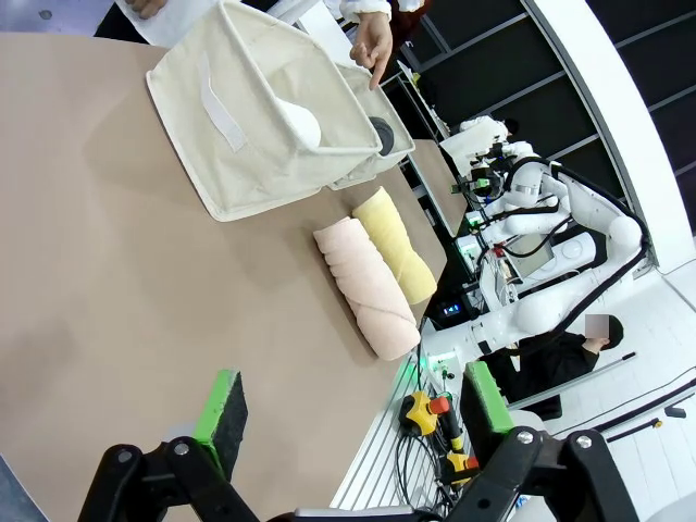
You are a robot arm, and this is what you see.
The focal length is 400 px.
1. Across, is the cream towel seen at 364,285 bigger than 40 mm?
Yes
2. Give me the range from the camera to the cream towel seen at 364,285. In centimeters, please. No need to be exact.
54 cm
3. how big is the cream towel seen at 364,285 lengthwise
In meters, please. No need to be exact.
0.21 m
